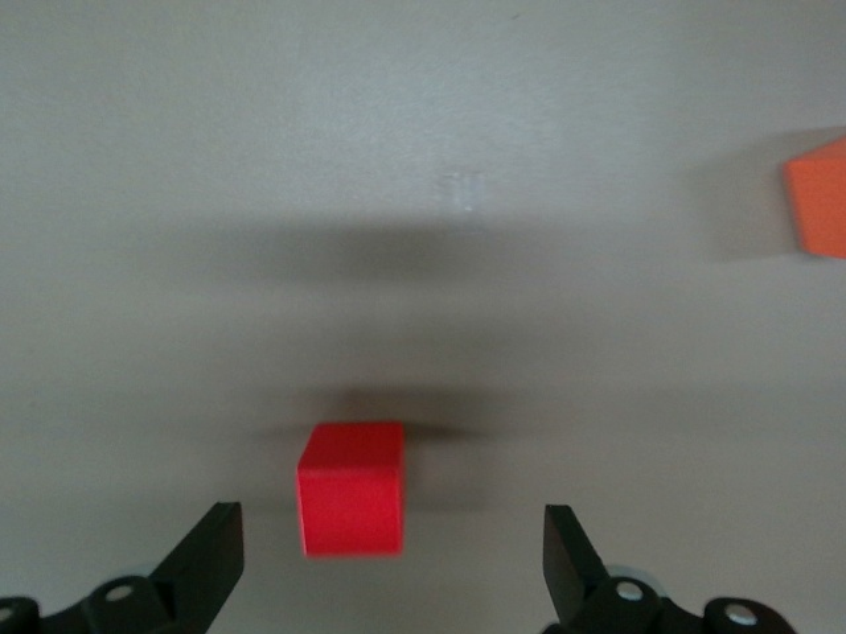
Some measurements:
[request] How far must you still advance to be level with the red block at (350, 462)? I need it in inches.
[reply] 3.2 in
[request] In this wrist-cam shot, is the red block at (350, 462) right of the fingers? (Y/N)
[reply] N
